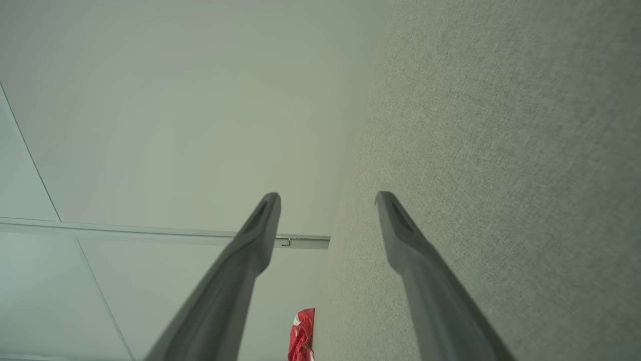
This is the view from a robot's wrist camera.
Input: Which is farther from the spot the photo was taken from, the garment at 300,333 or pixel 431,46? Return JSON.
Output: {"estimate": "garment at 300,333"}
Input: pixel 451,142 vs pixel 89,212, which is further away
Return JSON.
Output: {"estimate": "pixel 89,212"}
Input: Compare the depth of pixel 94,68 and pixel 302,289; which is closer to the camera? Return JSON.
Output: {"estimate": "pixel 94,68"}
Input: How far does pixel 211,147 lie from the point of view of this shot, in centimetres? Return JSON.
Output: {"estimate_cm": 70.7}
Input: If you stretched a string from the garment at 300,333 straight to pixel 238,82, how long would it be, in centimetres? Return JSON.
Output: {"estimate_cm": 65.9}
Input: For this image, determine the depth of pixel 238,82. [centimetres] Return JSON.
Output: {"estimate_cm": 62.5}
